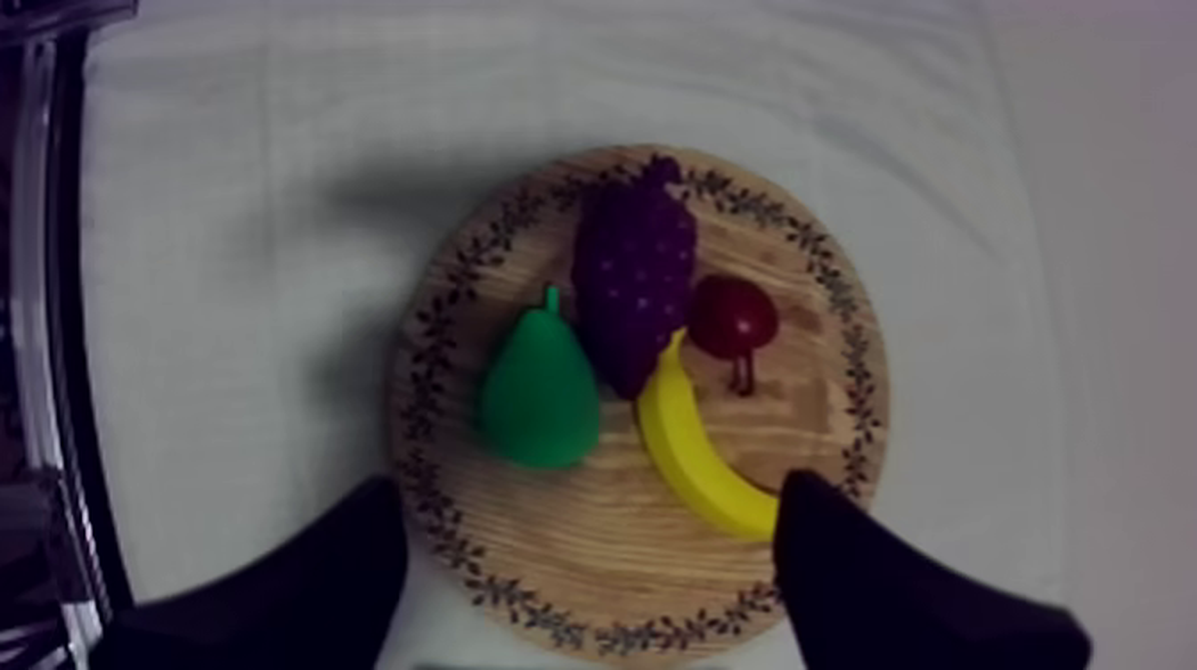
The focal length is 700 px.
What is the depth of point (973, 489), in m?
0.461
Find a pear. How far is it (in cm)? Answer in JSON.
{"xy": [538, 391], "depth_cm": 33.4}
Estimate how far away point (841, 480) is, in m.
0.416
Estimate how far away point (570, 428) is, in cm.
33.5
